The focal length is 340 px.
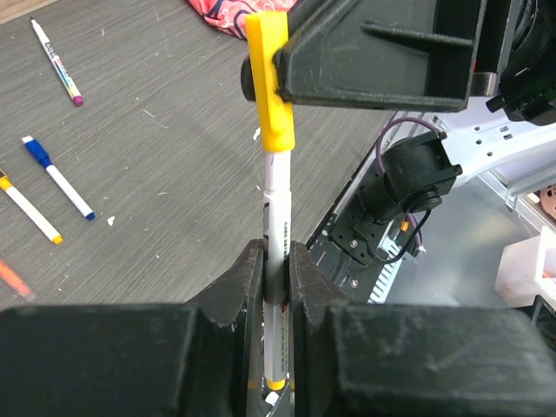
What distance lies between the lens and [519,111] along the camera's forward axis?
233 millimetres

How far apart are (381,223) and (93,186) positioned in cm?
38.3

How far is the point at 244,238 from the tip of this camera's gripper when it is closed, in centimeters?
27.7

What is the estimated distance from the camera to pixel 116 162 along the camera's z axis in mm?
394

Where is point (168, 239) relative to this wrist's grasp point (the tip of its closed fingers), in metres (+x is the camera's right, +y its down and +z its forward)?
(-0.121, 0.016, 0.235)

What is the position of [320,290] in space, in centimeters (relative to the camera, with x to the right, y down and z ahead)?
(1.1, 2.1, 9.0)

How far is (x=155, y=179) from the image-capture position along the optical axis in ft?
1.331

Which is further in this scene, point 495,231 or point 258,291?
point 495,231

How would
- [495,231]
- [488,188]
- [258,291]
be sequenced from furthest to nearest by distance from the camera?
[488,188]
[495,231]
[258,291]

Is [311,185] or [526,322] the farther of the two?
[311,185]

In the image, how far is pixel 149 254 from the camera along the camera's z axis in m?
0.369

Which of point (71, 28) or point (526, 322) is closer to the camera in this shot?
point (526, 322)

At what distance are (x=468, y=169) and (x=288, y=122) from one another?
35.2 centimetres

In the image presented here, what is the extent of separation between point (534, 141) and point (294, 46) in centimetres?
39.5

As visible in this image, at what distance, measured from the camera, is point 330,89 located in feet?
0.343

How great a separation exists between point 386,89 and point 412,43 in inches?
0.78

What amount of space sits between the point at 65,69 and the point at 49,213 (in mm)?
190

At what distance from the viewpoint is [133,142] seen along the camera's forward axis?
41.2 centimetres

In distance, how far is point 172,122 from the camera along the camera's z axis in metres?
0.445

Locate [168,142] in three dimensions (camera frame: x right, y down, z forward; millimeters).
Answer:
(-139, -86, 433)

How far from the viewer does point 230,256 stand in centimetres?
40.6

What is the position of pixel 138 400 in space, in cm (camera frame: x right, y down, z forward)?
(-1.2, 1.7, 3.0)

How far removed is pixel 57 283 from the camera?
12.76 inches

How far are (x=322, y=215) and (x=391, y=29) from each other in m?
0.381

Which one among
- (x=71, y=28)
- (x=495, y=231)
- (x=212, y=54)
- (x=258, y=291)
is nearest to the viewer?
(x=258, y=291)

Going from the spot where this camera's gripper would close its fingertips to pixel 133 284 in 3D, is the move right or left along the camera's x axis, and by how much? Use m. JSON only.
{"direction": "left", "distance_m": 0.148}

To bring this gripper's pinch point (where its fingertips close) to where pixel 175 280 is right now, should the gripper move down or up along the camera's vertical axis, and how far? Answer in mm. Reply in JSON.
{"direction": "down", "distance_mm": 60}
